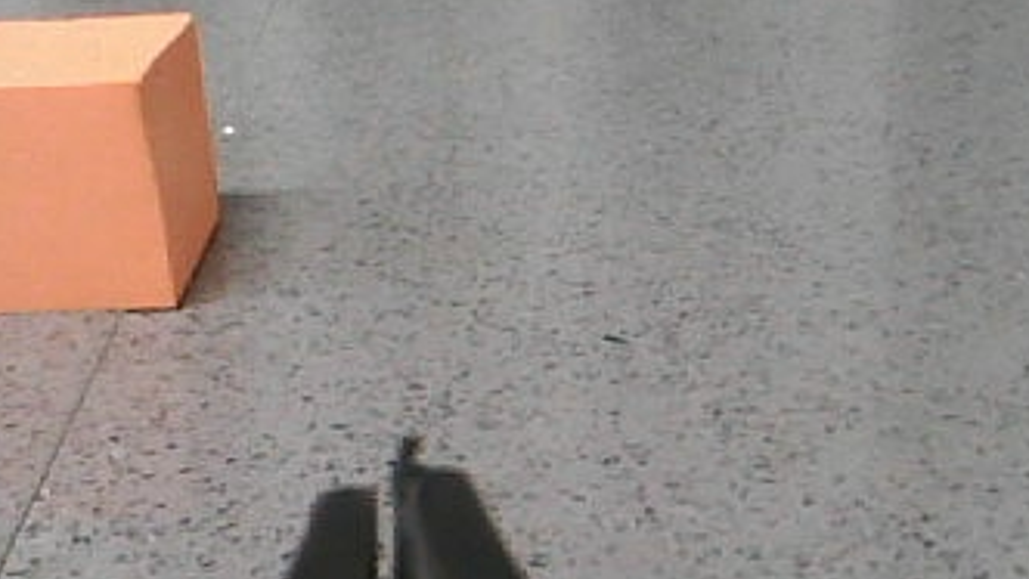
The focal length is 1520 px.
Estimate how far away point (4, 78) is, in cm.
38.1
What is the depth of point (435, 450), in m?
0.32
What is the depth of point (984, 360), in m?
0.34
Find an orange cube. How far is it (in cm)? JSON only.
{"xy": [63, 162], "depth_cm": 38.0}
